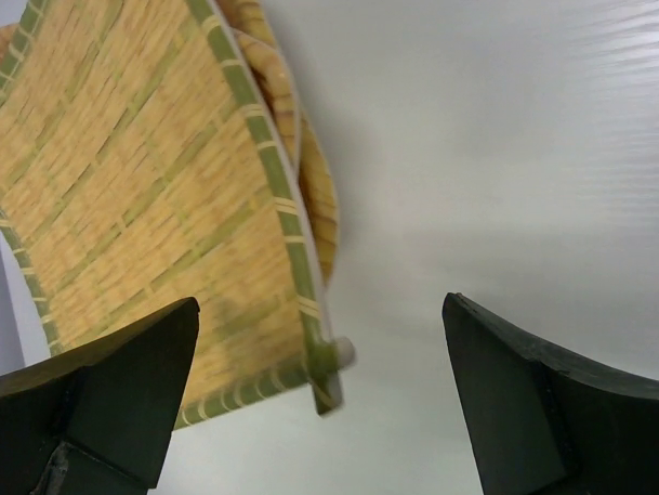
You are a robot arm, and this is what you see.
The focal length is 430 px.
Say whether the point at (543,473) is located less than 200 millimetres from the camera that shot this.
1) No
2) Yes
2) Yes
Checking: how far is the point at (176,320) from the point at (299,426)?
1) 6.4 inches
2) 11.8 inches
1) 6.4 inches
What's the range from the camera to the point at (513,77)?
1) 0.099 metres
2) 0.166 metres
2) 0.166 metres
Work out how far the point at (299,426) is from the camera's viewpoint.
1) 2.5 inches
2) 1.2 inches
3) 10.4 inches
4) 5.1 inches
3) 10.4 inches
